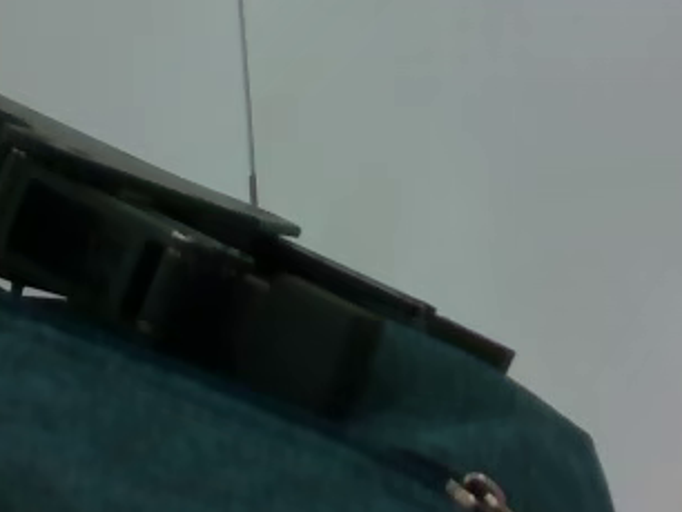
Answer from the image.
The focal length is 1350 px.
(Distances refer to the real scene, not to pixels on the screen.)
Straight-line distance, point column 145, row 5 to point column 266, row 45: 11 cm.
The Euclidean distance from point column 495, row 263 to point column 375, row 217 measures 7 cm.
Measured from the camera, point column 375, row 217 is 62 cm away.
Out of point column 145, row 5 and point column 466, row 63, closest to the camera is point column 466, row 63.
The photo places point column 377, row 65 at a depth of 59 cm.
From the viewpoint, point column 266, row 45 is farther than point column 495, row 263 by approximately 9 cm.
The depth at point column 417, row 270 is 60 cm.
